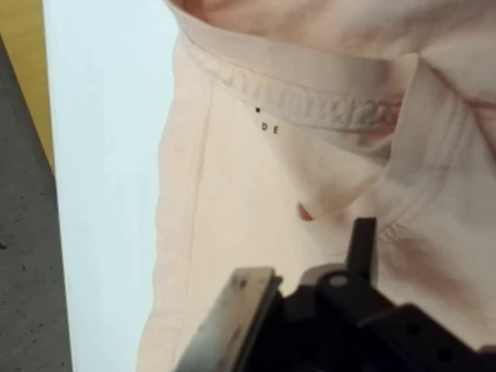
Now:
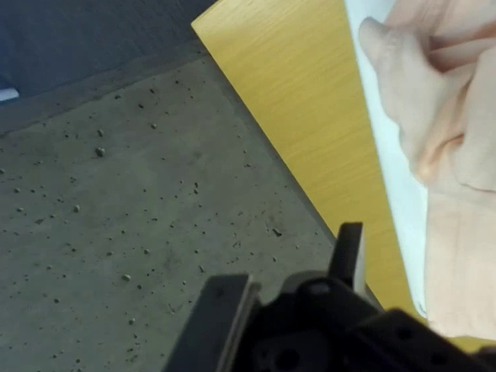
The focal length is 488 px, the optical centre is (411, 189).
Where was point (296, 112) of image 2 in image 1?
hidden
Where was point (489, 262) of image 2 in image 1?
[163, 340]
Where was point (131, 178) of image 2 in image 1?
out of view
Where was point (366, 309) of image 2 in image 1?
on the gripper
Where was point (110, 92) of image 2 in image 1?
out of view
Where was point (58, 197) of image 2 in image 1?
out of view
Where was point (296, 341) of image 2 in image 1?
on the gripper
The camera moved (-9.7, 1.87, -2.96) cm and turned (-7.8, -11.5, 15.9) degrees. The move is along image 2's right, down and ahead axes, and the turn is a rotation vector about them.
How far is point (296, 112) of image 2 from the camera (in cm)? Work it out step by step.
Same point in image 1: hidden, so can't triangulate
Depth ≈ 47.7 cm
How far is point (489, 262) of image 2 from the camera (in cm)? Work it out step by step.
Same point in image 1: (163, 340)
Lens distortion: small
Corrected for the turn = (163, 340) rotated by (7.8, 11.5, -15.9) degrees = (318, 305)
Parallax in x = 318 − 489 = -171 px
Pixels from centre = 318 − 411 = -93 px
Depth = (focal length × move right − pixels from centre × move ahead) / parallax = (488 × (-9.7) − (-93) × (-2.96)) / (-171) = (-4733.6 − 275.28) / (-171) = -5008.88 / (-171) = 29.3 cm
